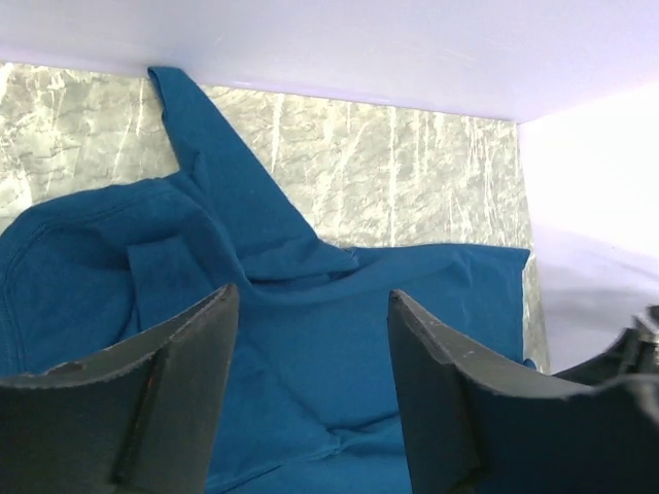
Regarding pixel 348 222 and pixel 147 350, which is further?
pixel 348 222

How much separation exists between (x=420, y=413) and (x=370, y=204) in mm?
307

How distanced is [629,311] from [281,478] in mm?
577

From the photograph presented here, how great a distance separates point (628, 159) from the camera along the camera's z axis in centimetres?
57.7

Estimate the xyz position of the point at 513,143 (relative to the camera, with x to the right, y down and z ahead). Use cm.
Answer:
(29.4, -16.9, 63.6)

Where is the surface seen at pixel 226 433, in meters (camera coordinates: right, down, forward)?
(-0.069, 0.124, 0.271)

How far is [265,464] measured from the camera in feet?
0.944

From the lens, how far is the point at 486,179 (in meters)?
0.564

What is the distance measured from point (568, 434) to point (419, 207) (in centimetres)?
41.8

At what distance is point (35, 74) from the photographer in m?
0.217

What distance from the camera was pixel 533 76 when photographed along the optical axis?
41.7 centimetres

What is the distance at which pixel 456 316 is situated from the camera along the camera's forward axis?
18.64 inches

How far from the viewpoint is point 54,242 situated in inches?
8.30

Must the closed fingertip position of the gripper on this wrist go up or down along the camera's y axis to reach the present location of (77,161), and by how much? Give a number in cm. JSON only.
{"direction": "up", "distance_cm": 6.8}

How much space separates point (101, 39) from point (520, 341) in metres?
0.614

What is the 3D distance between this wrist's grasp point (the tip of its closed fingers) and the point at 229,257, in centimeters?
11.4

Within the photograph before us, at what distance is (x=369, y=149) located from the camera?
1.307ft

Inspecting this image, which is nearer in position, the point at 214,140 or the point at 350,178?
the point at 214,140

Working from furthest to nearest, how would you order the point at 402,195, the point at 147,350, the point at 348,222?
the point at 402,195 > the point at 348,222 > the point at 147,350

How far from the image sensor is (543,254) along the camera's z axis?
26.49 inches

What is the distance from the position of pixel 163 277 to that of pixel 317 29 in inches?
6.91

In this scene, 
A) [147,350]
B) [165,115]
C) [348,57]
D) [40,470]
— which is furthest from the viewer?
[348,57]

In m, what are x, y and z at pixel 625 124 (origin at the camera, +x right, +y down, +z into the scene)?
(0.428, -0.181, 0.573)

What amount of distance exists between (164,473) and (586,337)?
72.4 centimetres

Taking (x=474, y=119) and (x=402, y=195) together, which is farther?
(x=474, y=119)

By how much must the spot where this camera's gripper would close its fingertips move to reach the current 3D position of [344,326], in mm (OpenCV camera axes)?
(20, 50, 204)

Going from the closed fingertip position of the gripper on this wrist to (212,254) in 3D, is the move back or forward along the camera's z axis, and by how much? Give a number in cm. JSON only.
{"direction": "forward", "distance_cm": 9.4}
